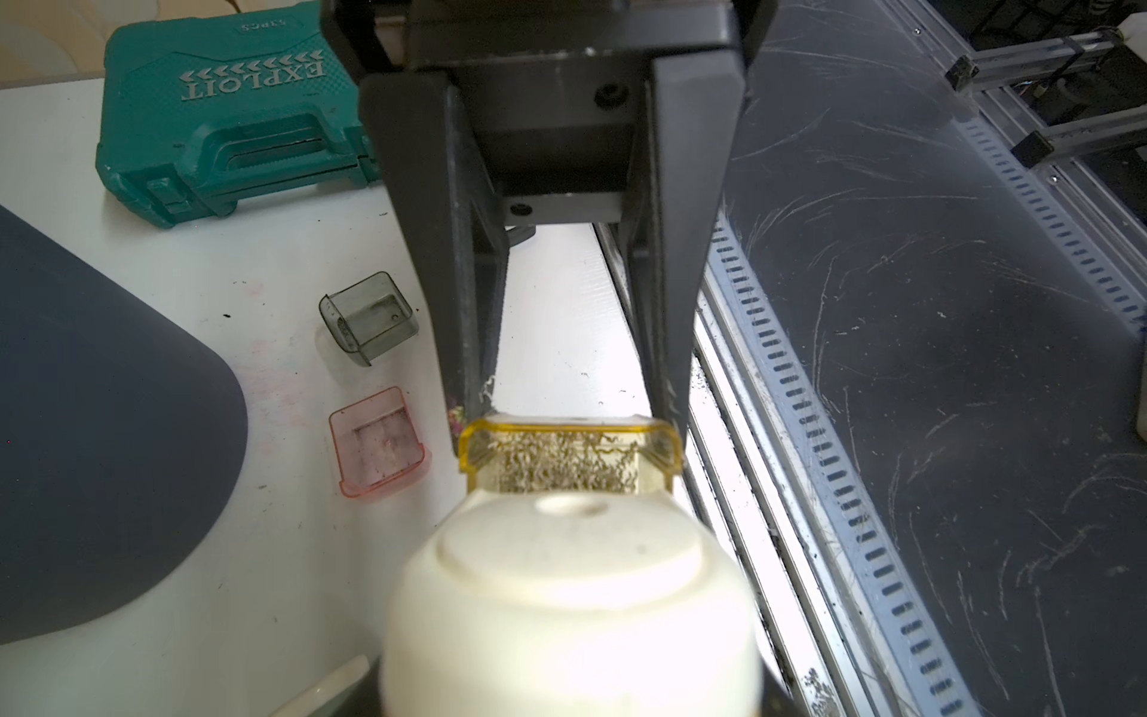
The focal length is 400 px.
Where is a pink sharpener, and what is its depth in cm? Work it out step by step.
Position in the image: (380, 452)
Edges: (356, 402), (390, 489)
Size in pixels = sqrt((390 - 356)^2 + (489 - 402)^2) = 93 px
True size ≈ 7.0 cm
Depth = focal length * true size / size in pixels = 400 * 7.0 / 93 = 30.1 cm
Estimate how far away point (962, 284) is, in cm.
39.0
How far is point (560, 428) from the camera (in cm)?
9.6
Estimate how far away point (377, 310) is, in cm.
33.8
